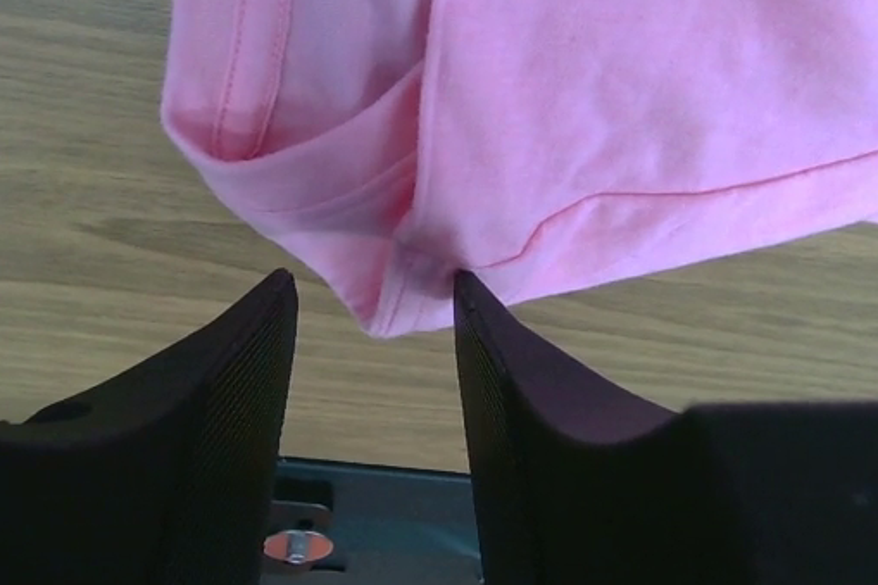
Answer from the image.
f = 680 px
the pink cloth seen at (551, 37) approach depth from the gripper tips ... 2.6cm.
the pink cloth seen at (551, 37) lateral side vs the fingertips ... Right.
